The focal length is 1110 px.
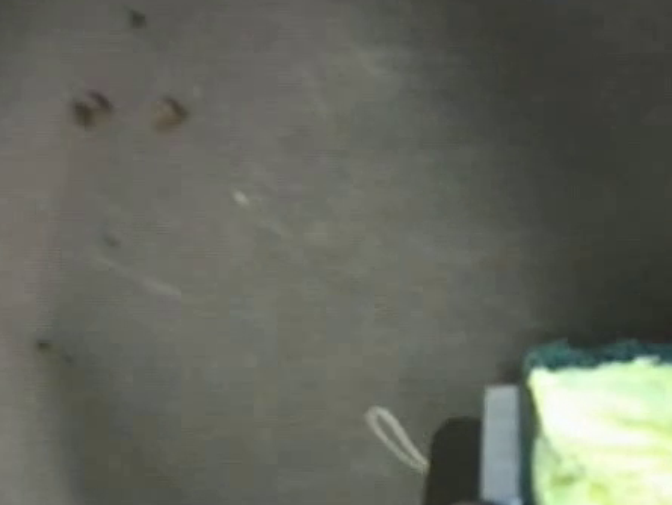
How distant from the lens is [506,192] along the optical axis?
156 millimetres

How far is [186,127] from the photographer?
0.534ft

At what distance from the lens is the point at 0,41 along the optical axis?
0.162m

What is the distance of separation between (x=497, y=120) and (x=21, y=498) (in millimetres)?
113

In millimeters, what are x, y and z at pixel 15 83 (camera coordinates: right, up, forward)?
(-43, 23, 165)

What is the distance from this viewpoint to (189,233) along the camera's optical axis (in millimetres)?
171

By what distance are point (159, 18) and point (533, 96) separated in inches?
1.99

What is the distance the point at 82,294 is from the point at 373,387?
4.7 centimetres

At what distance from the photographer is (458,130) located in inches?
6.03

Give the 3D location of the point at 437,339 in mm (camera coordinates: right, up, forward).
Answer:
(16, -13, 171)

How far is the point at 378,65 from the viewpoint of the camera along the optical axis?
151 millimetres

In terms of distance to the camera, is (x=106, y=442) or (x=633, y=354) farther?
(x=106, y=442)

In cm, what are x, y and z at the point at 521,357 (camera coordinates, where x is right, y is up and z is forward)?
(2.9, -1.6, 16.9)

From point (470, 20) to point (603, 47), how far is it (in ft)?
0.058

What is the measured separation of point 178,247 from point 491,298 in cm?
4.8

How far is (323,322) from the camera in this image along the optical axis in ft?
0.571

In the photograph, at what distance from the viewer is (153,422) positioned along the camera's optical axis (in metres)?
0.192

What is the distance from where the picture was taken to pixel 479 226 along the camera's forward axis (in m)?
0.160
